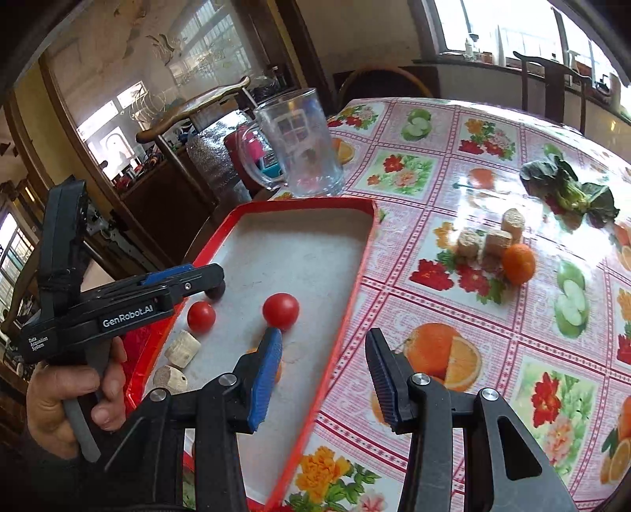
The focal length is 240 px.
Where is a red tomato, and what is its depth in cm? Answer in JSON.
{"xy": [281, 308], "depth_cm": 19.8}
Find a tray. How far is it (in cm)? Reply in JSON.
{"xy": [301, 247], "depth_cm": 27.2}
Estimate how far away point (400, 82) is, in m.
1.17
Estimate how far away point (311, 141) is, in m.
0.26
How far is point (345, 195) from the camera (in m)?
0.32
